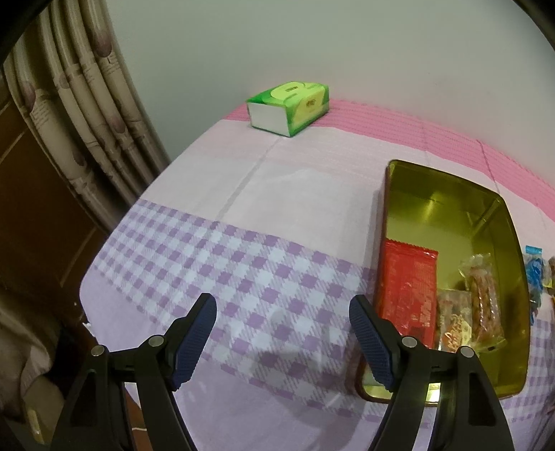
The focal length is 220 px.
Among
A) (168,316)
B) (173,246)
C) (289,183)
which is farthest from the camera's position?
(289,183)

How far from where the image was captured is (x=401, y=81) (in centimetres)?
32.8

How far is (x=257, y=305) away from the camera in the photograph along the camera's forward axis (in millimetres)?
183

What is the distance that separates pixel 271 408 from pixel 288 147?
332mm

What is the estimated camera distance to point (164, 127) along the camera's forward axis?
74.1 cm

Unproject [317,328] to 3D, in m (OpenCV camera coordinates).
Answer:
(0.033, 0.085, 0.166)

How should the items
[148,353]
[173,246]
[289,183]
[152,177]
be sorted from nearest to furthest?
[148,353], [173,246], [289,183], [152,177]

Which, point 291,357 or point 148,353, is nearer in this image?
point 148,353

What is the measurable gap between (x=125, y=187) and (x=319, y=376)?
91.1 cm

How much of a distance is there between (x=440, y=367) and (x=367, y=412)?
0.11m

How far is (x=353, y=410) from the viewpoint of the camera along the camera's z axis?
0.12 m

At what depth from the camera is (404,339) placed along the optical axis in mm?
66

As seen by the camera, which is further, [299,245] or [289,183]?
[289,183]

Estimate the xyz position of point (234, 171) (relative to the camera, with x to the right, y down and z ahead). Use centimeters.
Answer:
(-6.2, -7.8, 30.7)

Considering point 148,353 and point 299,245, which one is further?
point 299,245

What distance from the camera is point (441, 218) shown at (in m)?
0.21

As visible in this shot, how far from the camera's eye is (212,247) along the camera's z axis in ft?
0.75

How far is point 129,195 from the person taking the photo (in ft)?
2.46

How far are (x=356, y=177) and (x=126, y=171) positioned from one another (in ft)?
2.79

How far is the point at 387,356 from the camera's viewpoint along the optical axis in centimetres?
6.1

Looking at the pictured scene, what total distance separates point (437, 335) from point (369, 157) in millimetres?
254

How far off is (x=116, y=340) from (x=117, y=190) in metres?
0.76

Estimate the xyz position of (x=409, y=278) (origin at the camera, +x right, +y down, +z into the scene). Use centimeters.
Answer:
(10.7, 4.2, 15.1)
